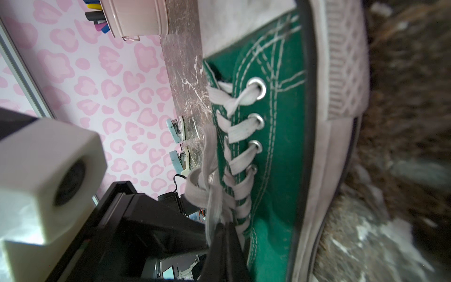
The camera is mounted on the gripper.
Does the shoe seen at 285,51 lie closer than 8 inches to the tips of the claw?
yep

